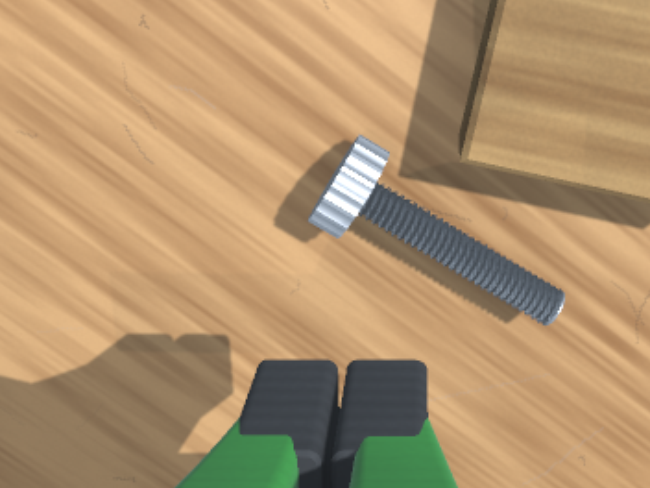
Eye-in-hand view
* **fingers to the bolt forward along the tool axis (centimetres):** 5.4
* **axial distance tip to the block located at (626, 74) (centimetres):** 4.5
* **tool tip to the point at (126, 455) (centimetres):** 10.6
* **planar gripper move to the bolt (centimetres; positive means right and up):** 1.1, 0.2
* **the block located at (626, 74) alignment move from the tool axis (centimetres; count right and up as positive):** 4.4, 3.4
